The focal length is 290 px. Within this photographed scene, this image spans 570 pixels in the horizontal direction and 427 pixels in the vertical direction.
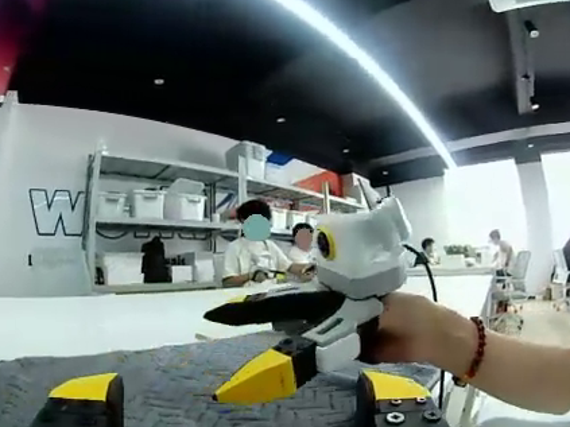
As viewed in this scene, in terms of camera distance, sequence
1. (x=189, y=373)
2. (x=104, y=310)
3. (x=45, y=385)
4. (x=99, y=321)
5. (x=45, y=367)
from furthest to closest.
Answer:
(x=104, y=310) → (x=99, y=321) → (x=189, y=373) → (x=45, y=367) → (x=45, y=385)

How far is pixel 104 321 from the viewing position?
37.8 cm

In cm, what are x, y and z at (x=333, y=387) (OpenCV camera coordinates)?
(5.7, 17.3, 25.0)

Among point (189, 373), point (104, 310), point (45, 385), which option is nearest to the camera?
point (45, 385)

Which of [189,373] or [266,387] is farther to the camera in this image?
[189,373]

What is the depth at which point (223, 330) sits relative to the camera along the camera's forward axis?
48.1cm

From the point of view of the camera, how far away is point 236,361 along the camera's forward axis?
306 millimetres

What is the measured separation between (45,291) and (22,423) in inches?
98.13

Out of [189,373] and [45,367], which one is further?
[189,373]

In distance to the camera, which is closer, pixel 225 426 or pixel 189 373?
pixel 225 426

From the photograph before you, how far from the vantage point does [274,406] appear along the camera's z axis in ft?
0.645

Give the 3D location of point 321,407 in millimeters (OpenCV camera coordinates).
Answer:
(38, 162, 201)

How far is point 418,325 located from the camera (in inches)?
8.96

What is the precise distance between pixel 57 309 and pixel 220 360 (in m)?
0.348

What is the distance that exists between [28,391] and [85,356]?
0.358ft

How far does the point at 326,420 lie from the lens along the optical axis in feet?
0.577

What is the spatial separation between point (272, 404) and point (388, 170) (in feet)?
14.035

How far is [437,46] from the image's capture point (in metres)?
1.910

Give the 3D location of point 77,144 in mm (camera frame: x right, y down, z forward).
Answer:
(-1942, -746, 2166)

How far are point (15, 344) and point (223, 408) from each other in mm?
234

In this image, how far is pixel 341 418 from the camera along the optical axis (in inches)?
7.14

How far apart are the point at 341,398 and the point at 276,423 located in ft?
0.278

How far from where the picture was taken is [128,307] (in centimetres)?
55.3
